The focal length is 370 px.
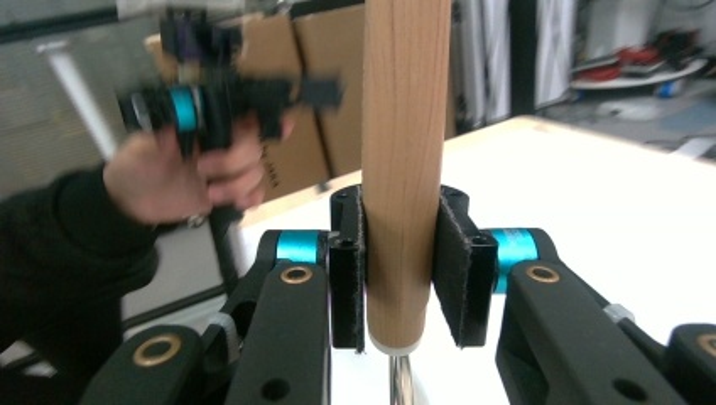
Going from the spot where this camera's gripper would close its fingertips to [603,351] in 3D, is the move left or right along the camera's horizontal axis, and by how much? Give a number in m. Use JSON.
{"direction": "right", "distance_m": 0.025}

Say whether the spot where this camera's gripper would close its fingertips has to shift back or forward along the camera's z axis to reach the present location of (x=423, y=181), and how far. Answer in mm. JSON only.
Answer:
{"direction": "back", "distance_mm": 30}

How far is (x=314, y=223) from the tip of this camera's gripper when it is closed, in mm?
414

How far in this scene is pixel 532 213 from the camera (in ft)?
1.396

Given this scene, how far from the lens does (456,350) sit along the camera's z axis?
28.5 cm

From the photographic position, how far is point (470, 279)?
0.074m

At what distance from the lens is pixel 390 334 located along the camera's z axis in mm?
96

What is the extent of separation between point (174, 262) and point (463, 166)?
1.940 metres

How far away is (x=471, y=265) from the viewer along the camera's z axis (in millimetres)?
73

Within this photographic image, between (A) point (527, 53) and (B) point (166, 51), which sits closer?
(B) point (166, 51)

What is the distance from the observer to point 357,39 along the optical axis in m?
1.785

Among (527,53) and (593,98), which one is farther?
(593,98)

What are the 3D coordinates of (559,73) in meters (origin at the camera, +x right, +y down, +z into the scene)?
(1.390, -0.885, 2.506)

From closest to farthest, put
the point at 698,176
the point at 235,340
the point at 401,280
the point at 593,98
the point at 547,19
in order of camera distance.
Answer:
the point at 235,340 < the point at 401,280 < the point at 698,176 < the point at 547,19 < the point at 593,98

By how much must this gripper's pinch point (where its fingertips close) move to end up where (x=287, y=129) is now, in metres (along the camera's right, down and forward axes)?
(-0.059, -0.060, 0.155)

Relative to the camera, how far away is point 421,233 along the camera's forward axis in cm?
8.7

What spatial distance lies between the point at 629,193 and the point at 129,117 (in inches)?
19.33

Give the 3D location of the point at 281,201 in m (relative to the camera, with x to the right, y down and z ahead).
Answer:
(-0.127, -0.001, 0.613)

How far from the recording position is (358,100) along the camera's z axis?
1.912 metres

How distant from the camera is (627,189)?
0.426 metres

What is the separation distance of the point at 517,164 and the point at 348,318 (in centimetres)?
52.8

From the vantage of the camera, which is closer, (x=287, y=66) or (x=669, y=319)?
(x=669, y=319)

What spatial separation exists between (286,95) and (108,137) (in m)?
1.852

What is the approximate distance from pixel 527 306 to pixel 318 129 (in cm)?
198.7

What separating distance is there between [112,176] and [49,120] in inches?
73.21

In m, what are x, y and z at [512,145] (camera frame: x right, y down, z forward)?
(0.255, -0.092, 0.603)

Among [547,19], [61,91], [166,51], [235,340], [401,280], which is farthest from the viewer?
[547,19]
